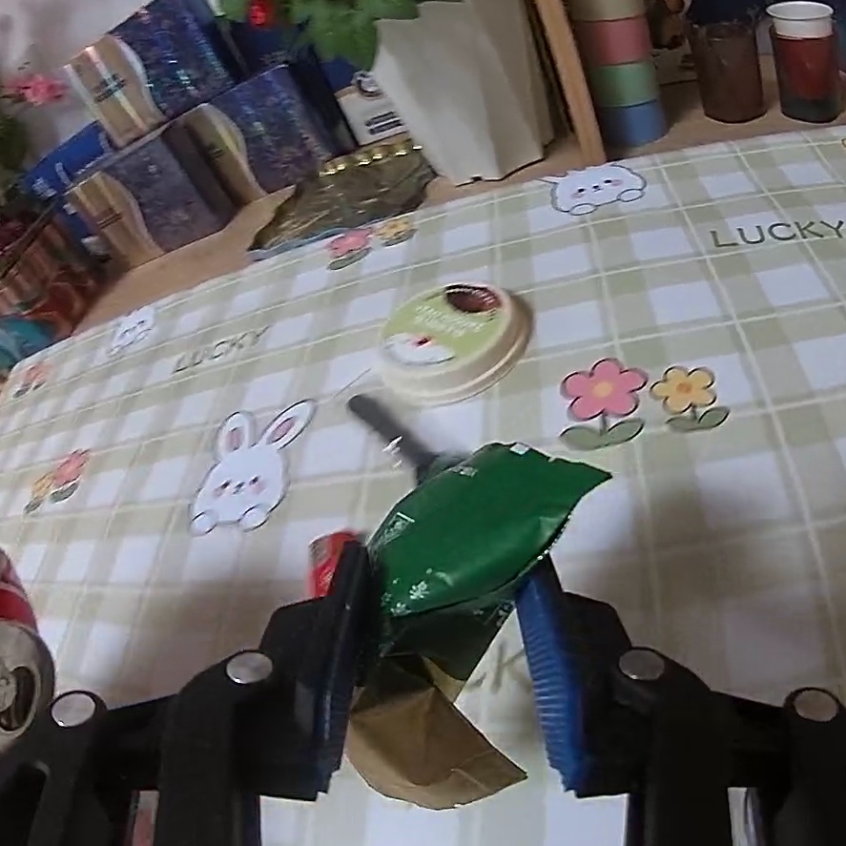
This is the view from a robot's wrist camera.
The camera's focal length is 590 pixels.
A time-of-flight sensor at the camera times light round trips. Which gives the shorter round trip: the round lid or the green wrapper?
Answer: the green wrapper
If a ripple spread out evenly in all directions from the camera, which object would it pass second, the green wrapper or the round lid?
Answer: the round lid
